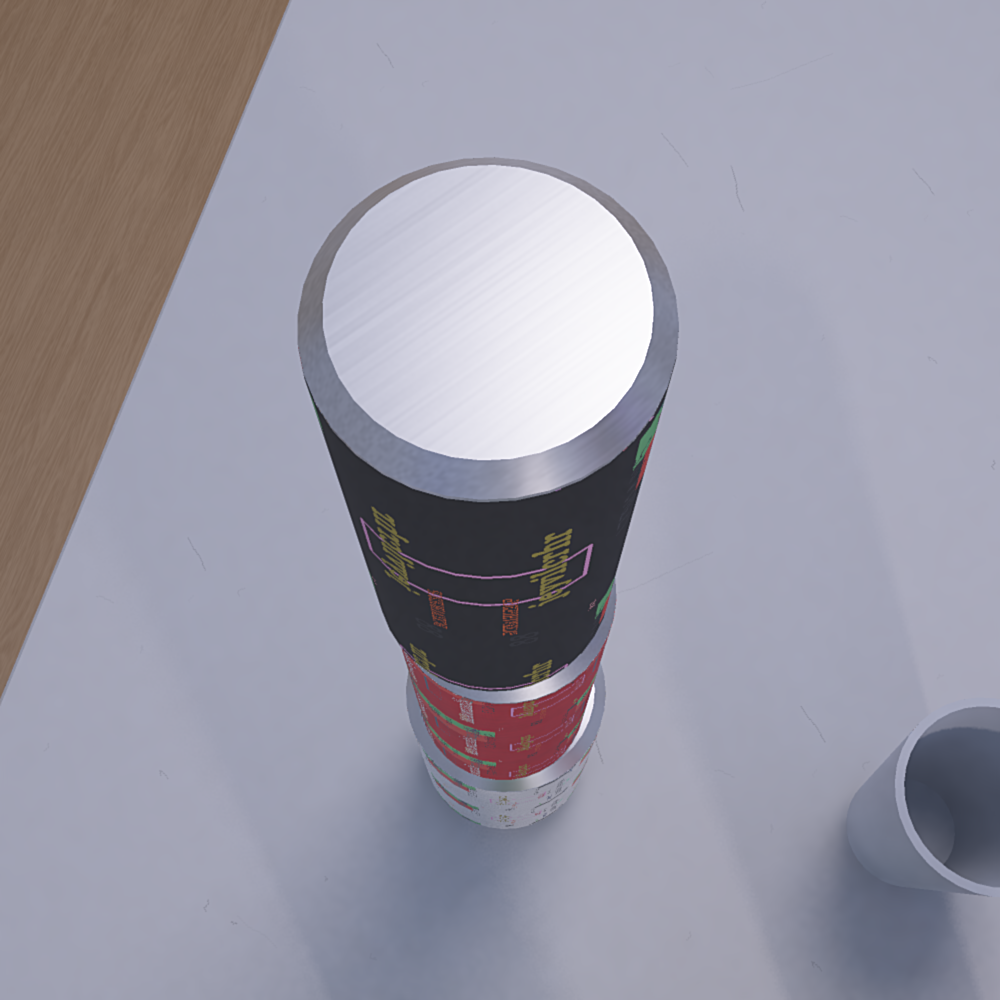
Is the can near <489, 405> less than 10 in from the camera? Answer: Yep
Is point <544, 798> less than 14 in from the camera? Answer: Nope
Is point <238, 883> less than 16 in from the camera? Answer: Nope
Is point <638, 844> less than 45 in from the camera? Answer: Yep
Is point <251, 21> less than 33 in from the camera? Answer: Nope
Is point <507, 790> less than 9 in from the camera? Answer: Nope
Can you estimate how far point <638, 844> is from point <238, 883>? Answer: About 6.4 in, straight-line.
